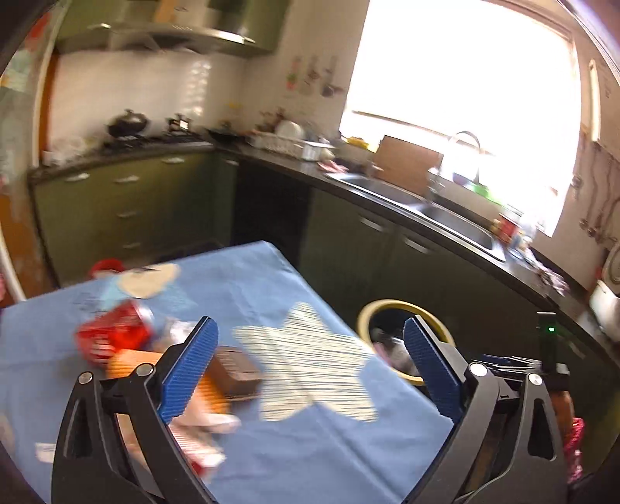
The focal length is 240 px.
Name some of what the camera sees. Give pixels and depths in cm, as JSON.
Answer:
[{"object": "brown box", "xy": [236, 372], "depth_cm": 22.4}, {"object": "bin", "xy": [387, 304], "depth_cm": 53.8}, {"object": "pot", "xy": [128, 124], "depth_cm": 98.2}, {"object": "red can", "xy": [112, 337], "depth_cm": 20.5}, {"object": "orange packet", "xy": [211, 392], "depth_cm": 20.7}, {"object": "sink", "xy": [457, 216], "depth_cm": 101.7}]

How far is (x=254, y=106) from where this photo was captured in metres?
1.71

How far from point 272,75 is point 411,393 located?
211.1 centimetres

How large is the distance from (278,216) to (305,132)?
28.56 inches

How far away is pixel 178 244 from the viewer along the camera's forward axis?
1556 millimetres

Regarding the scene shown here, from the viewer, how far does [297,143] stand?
1281mm

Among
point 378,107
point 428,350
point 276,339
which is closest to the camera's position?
point 428,350

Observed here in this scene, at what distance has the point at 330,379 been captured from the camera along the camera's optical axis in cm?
29.3

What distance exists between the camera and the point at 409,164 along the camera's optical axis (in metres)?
1.17

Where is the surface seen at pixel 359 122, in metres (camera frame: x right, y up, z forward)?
(0.340, 0.874, 1.362)

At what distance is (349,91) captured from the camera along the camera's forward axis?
1278 mm

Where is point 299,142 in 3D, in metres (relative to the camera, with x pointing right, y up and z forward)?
(-0.047, 0.650, 1.265)

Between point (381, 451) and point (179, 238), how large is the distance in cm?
171.6

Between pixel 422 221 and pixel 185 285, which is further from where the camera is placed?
pixel 422 221

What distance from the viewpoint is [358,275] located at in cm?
96.6

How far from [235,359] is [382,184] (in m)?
1.17

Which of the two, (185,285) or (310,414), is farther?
(185,285)

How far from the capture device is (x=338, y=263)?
101.8 cm
